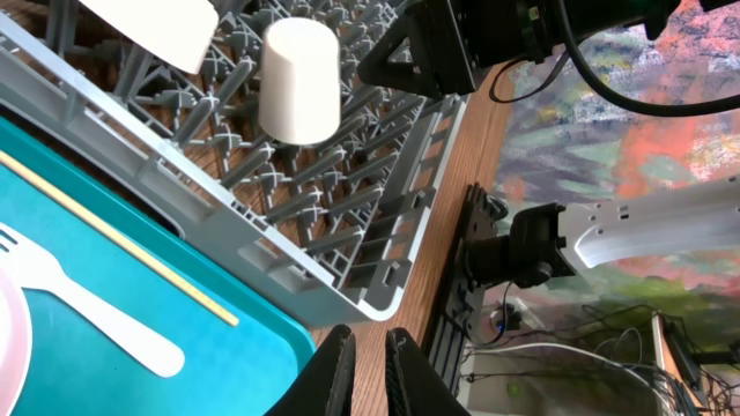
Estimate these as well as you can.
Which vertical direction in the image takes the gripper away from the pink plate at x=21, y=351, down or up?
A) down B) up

B) up

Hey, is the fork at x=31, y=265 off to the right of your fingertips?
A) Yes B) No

B) No

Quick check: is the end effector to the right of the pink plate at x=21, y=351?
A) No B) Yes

B) Yes

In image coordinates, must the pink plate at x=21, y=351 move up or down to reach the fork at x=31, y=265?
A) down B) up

B) up

